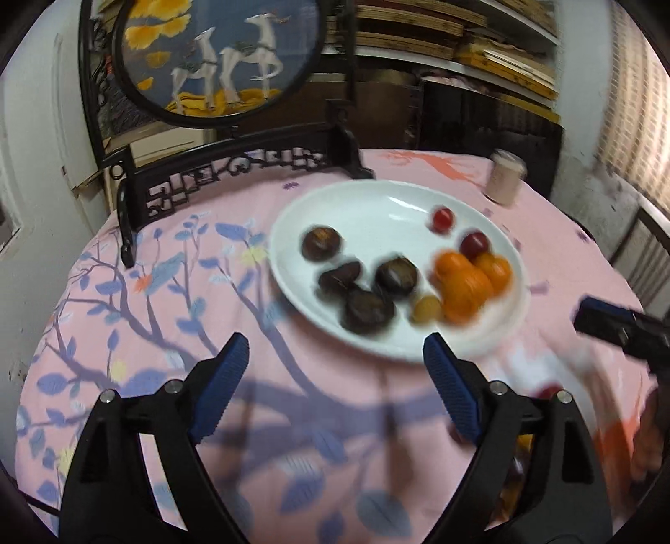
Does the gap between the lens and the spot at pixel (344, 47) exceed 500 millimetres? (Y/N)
N
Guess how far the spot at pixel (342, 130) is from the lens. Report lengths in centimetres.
37.7 centimetres
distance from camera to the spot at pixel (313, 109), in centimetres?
92.3 centimetres
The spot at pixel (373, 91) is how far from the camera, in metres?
0.889 metres
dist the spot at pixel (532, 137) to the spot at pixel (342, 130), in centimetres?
167.8 centimetres
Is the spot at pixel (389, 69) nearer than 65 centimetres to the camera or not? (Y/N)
N
